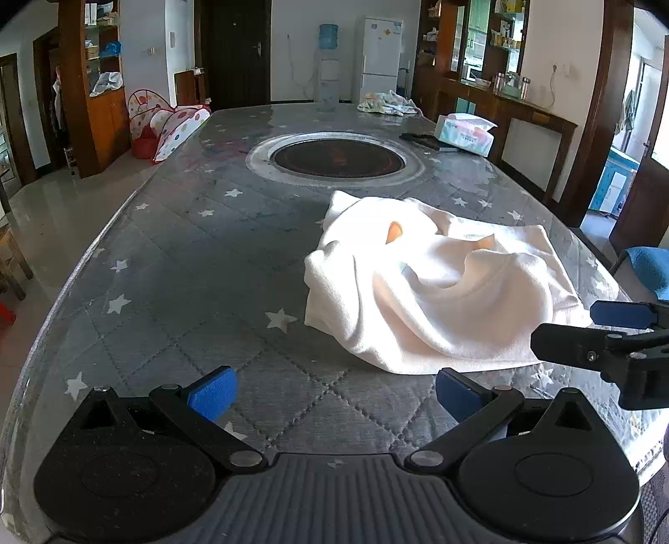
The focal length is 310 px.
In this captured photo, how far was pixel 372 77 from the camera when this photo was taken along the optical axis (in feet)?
10.78

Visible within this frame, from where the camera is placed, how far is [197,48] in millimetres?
2946

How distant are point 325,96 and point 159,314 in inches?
172.69

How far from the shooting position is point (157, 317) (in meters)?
0.23

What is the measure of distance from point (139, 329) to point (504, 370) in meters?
0.30

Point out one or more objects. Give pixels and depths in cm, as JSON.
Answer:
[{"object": "round inset burner", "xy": [339, 157], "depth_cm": 52.4}]

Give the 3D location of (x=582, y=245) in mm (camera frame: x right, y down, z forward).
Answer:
(383, -76, 368)

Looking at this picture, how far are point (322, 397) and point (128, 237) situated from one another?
1.018 ft

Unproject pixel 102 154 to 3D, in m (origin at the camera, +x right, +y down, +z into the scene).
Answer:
(-2.457, -1.458, 2.302)

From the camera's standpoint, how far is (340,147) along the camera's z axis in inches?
22.29

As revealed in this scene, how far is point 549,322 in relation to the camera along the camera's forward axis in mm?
180

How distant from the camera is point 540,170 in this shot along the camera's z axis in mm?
1939

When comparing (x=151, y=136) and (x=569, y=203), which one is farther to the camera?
(x=151, y=136)

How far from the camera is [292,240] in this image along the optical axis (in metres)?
0.32

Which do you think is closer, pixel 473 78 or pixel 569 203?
pixel 569 203

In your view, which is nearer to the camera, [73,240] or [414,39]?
[73,240]

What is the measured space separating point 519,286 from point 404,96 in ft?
14.83

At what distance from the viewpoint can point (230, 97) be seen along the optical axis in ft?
11.81
